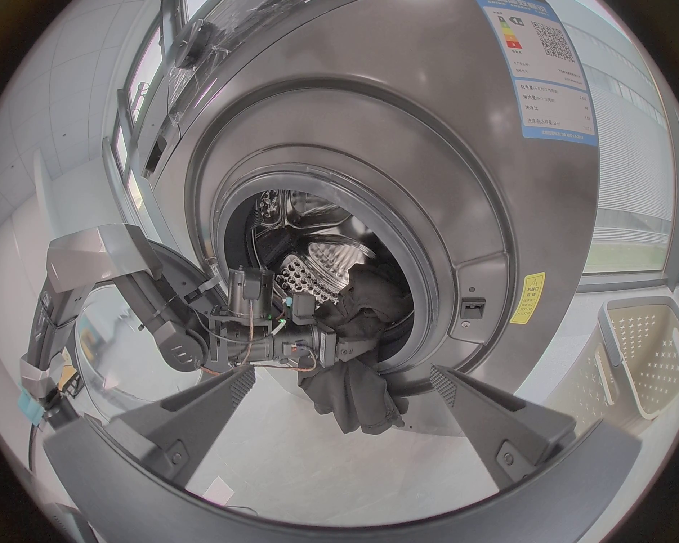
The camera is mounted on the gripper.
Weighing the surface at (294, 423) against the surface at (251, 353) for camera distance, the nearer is the surface at (251, 353).
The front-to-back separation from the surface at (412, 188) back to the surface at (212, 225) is 11.3 cm.
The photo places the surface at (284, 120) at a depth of 11.9 cm.
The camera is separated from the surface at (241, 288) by 19.3 cm.
